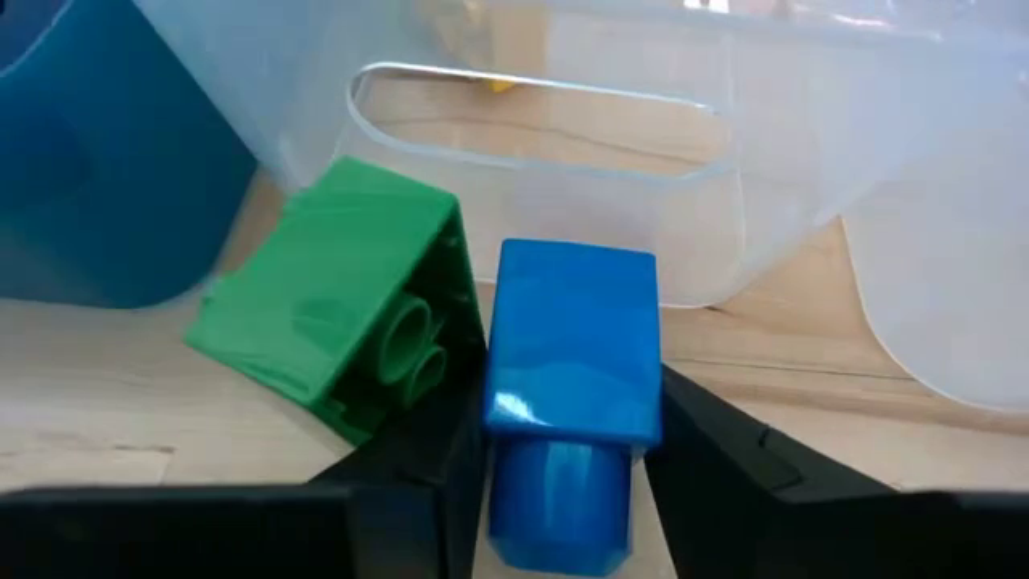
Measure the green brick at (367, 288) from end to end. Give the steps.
Real size ≈ 3.3 cm
Edges: (299, 403), (427, 187)
Size in pixels = √((427 − 299)² + (403 − 187)²) = 251 px
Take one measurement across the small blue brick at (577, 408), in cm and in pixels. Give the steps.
Real size ≈ 2.8 cm
Edges: (484, 403), (658, 413)
Size in pixels = √((658 − 484)² + (413 − 403)²) = 174 px
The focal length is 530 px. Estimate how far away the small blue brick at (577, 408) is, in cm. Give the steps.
Depth = focal length × real size / size in pixels = 530 × 2.8 / 174 = 8.5 cm
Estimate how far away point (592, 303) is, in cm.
9.4
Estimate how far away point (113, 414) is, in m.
0.117
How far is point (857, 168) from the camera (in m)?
0.159
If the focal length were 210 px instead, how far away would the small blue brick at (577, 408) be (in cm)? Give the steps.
Depth = focal length × real size / size in pixels = 210 × 2.8 / 174 = 3.4 cm
